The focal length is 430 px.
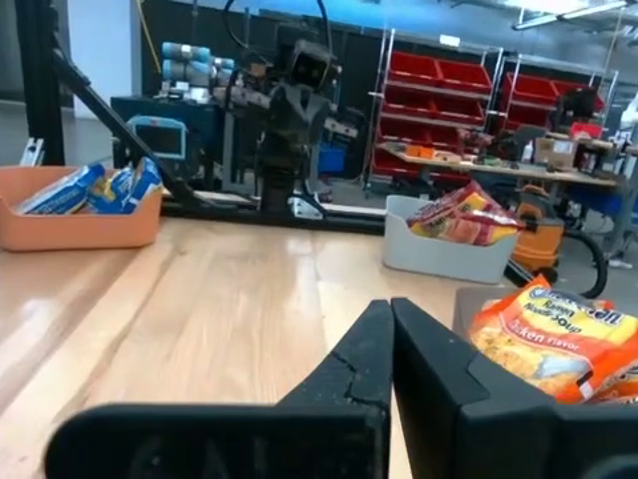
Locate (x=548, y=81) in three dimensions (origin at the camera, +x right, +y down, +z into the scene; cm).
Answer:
(242.5, -166.3, 437.3)

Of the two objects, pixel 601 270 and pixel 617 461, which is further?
pixel 601 270

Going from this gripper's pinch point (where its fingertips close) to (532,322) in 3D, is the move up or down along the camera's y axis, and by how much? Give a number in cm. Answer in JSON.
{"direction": "down", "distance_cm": 4.9}

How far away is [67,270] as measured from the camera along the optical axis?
513 mm

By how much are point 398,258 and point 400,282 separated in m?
0.048

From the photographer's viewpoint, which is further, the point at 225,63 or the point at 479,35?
the point at 479,35

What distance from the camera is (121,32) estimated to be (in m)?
4.916

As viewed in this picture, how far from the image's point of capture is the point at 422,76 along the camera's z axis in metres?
4.343

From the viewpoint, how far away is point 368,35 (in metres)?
4.509

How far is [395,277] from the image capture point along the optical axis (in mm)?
605

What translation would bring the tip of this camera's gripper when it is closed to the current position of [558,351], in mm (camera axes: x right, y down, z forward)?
(159, 63, 193)

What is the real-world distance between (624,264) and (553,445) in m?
4.203

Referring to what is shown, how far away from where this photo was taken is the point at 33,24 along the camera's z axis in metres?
0.631

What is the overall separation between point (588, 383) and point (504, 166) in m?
3.125

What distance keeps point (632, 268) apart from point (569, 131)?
1.268 m

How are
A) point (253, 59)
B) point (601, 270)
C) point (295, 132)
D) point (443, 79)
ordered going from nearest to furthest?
point (295, 132), point (253, 59), point (601, 270), point (443, 79)

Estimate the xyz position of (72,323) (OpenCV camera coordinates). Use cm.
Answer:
(-23.1, 8.0, 41.4)

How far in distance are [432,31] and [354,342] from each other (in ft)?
17.543

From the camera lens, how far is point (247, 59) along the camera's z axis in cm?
58.8

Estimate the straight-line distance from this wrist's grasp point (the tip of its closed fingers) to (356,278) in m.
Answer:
0.479

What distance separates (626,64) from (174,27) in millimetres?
5163

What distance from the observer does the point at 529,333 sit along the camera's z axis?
331mm

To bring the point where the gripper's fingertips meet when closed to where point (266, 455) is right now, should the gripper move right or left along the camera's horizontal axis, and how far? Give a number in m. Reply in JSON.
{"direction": "left", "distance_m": 0.021}

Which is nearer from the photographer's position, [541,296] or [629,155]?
[541,296]

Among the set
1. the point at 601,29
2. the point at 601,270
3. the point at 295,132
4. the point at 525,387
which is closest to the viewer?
the point at 525,387

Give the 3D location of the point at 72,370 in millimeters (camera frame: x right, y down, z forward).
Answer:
(-198, 106, 354)

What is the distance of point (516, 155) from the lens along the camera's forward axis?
3.424 metres
